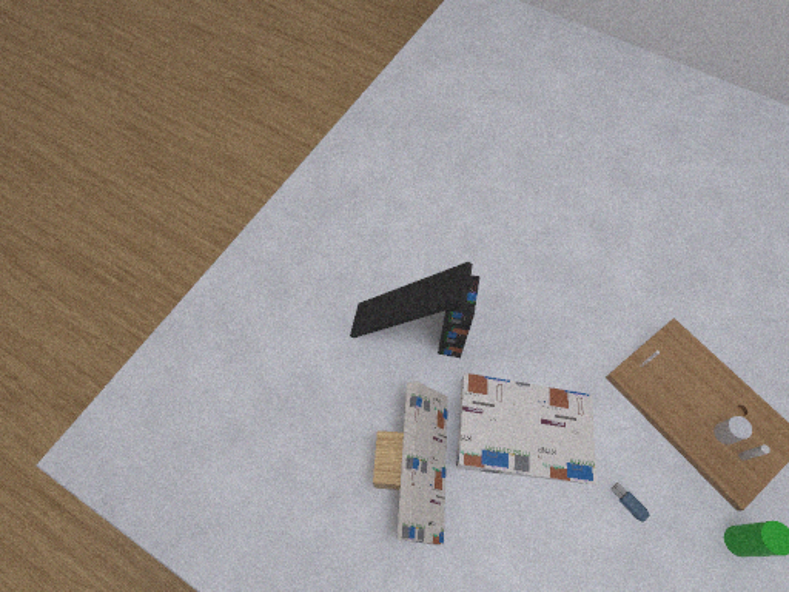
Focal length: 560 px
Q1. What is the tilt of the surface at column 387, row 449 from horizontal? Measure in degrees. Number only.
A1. 0

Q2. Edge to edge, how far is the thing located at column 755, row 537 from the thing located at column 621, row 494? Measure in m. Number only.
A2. 0.09

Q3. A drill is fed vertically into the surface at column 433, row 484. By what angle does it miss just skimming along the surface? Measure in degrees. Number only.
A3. 36

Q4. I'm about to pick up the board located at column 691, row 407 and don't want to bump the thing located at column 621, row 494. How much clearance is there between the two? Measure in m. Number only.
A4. 0.09

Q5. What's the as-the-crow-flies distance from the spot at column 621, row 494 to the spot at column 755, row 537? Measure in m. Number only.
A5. 0.14

